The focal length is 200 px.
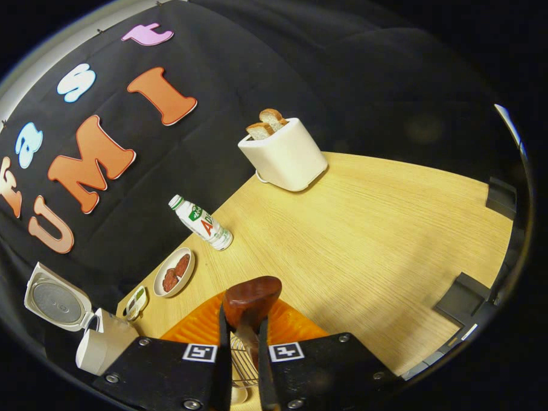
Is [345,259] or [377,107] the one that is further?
[377,107]

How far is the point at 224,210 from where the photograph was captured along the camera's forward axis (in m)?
0.611

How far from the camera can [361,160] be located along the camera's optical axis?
378mm

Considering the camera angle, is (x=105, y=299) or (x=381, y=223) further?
(x=105, y=299)

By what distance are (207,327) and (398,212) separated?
0.913 feet

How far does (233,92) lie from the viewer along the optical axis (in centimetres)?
59.6

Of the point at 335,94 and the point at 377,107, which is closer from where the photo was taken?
the point at 377,107

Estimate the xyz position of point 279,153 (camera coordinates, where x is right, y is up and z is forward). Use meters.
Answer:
(0.012, 0.111, 0.352)

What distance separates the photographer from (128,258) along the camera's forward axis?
0.621 metres

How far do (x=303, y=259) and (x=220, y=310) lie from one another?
0.667ft

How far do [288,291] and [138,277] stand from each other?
79.7 centimetres

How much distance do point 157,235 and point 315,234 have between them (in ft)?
2.083

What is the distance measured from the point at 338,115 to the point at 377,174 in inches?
22.25

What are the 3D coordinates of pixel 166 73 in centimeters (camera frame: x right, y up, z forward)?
(-35.9, 55.3, 45.6)

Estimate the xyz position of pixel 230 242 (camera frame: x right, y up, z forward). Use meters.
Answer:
(-0.100, -0.101, 0.439)

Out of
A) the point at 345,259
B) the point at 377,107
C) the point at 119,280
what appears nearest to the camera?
the point at 345,259

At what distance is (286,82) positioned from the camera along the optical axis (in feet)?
2.183

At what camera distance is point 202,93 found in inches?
21.60

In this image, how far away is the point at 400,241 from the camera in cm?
20.8

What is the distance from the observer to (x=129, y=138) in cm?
48.7

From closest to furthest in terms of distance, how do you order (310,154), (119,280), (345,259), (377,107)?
(345,259) → (310,154) → (377,107) → (119,280)

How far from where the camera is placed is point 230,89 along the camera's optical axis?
584 mm

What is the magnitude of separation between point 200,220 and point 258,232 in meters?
0.131
